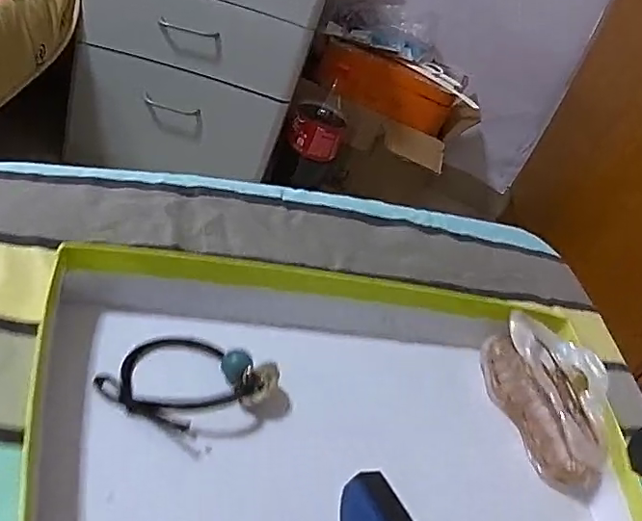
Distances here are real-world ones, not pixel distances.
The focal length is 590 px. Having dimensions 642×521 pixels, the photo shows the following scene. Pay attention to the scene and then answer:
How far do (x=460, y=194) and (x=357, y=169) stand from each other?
415 mm

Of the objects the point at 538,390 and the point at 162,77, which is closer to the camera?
the point at 538,390

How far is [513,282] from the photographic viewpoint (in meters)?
0.395

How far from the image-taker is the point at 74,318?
23.0 cm

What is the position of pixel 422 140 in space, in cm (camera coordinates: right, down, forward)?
(22.1, -25.2, 122.7)

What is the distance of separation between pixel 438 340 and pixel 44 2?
819mm

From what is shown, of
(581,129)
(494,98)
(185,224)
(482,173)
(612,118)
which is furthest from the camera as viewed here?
(482,173)

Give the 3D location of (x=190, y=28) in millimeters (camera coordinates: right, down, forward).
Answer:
(-194, -384, 906)

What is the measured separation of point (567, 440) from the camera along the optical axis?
25.8 centimetres

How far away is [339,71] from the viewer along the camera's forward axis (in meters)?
1.087

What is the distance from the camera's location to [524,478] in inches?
10.68

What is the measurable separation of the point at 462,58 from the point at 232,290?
1277 millimetres

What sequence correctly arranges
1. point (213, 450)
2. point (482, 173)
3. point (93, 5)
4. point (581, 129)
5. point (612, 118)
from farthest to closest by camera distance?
point (482, 173) → point (581, 129) → point (612, 118) → point (93, 5) → point (213, 450)

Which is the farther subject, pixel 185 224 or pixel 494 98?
pixel 494 98

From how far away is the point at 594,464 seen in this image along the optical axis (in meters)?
0.255

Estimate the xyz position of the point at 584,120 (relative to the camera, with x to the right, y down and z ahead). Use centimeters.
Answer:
(59.8, -31.1, 120.3)

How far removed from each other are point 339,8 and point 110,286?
1.216m

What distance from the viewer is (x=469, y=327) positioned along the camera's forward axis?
31.2 centimetres

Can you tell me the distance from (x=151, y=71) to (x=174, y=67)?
4.2cm

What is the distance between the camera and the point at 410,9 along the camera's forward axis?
129.7cm

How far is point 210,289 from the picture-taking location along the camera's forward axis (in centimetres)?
25.2

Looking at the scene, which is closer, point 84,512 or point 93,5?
point 84,512

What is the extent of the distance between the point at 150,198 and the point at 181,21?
2.301 ft
